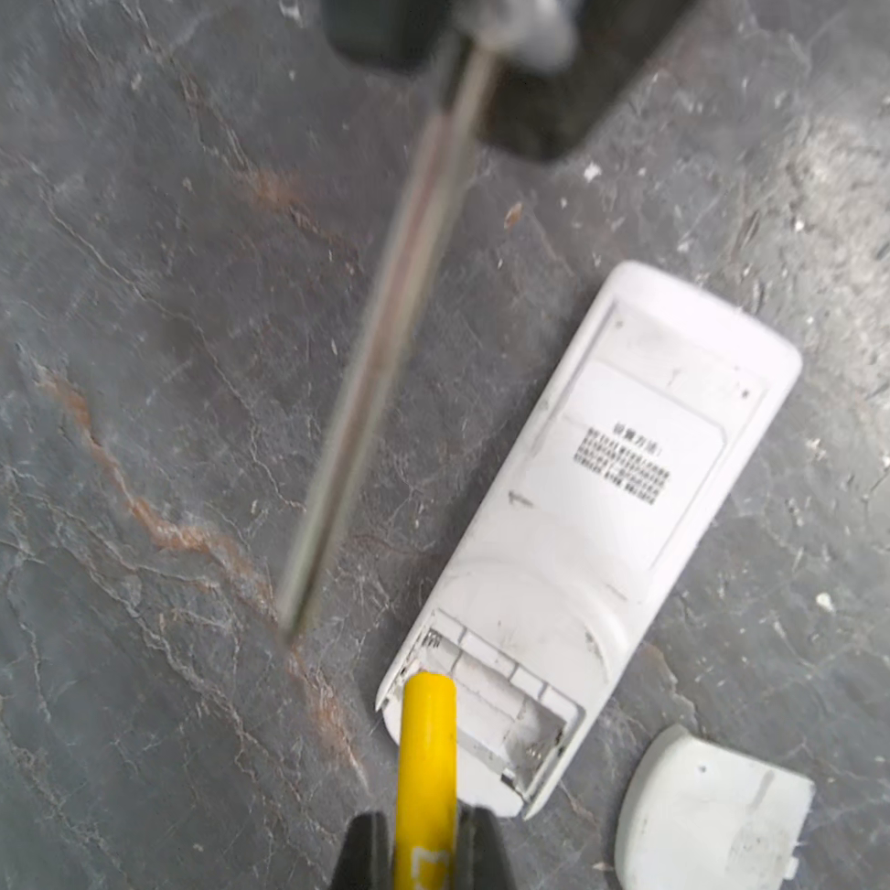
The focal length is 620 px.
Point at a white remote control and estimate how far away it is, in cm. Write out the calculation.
Position in the image: (674, 379)
Edge pixels: (490, 490), (667, 594)
Size in the image = sqrt((667 - 490)**2 + (594 - 490)**2) = 205 px
Real size ~ 5.5 cm
Distance from the camera = focal length * real size / size in the image = 620 * 5.5 / 205 = 16.6 cm
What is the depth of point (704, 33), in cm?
17.7
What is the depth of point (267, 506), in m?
0.206
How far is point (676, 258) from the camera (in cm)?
18.0
